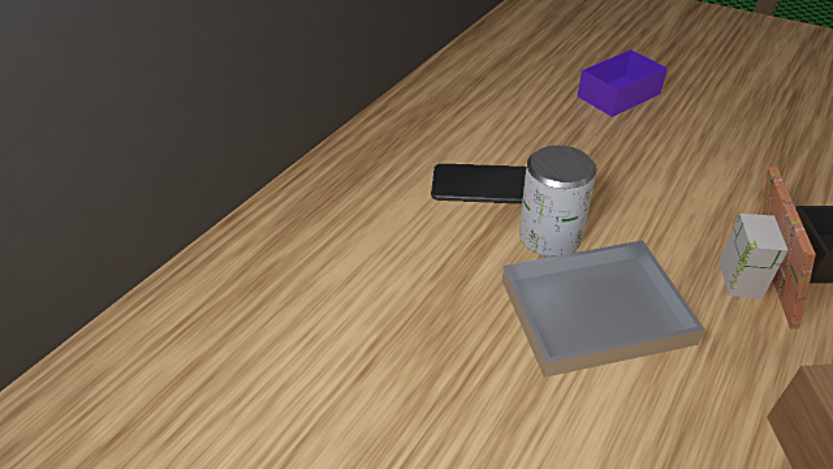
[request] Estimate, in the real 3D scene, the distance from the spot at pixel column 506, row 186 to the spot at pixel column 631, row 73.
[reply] approximately 35.5 cm
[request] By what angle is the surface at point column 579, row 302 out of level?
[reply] approximately 0 deg
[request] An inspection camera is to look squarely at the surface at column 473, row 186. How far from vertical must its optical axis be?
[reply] approximately 0 deg
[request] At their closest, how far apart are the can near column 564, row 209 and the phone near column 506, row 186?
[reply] approximately 2.1 cm
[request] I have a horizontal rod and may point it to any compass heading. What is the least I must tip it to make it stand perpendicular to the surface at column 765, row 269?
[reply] approximately 0 deg
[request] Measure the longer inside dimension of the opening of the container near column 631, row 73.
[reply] approximately 10.3 cm
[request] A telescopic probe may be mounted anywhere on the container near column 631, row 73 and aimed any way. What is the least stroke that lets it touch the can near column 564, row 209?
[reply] approximately 24.6 cm
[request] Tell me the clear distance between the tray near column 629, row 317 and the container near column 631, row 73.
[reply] approximately 28.7 cm
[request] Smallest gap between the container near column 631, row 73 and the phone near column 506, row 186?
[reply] approximately 17.6 cm
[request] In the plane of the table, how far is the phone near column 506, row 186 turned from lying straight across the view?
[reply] approximately 6 deg
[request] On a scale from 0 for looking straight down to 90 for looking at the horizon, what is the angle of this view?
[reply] approximately 46 deg
